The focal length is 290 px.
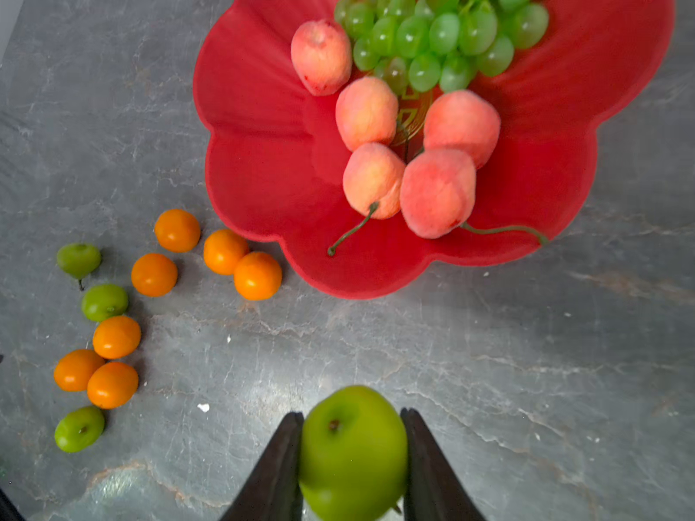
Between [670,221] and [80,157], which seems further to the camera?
[80,157]

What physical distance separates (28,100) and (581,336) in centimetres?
59.5

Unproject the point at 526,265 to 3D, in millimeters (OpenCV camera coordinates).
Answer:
(107, 3, 174)

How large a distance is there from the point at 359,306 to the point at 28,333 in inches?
14.32

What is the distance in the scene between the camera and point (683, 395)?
5.75 inches

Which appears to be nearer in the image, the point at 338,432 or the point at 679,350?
the point at 338,432

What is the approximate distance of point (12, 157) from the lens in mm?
354

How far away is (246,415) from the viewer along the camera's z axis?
0.725ft

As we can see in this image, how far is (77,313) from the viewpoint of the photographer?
0.290 meters

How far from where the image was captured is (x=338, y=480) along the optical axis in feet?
0.233

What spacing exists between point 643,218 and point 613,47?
0.084 meters

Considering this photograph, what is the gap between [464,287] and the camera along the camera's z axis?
183 mm

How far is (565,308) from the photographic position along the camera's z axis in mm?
165

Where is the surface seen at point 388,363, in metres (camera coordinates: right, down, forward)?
(0.027, 0.063, 0.193)

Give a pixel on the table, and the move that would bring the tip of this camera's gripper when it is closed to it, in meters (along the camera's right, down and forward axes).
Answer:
[574, 361], offset (0.125, 0.002, 0.066)

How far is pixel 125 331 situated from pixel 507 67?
0.323m

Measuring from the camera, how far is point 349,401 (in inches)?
3.22

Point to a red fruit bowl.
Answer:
[258, 135]

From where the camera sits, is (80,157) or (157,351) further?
(80,157)
